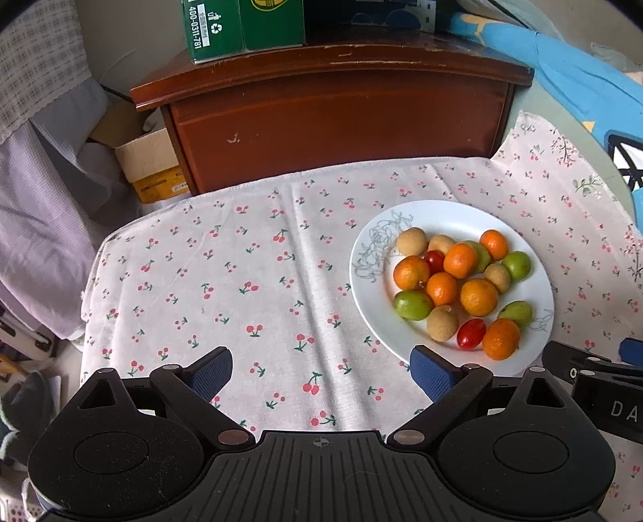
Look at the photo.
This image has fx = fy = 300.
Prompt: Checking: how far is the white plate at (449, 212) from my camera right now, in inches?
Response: 12.1 in

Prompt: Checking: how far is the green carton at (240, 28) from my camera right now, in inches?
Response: 8.0 in

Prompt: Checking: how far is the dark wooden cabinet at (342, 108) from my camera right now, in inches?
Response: 12.0 in

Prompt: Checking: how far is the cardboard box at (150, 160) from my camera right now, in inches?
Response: 16.1 in

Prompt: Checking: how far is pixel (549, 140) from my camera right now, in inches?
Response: 10.9 in

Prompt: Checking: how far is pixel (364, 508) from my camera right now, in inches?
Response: 1.6 in

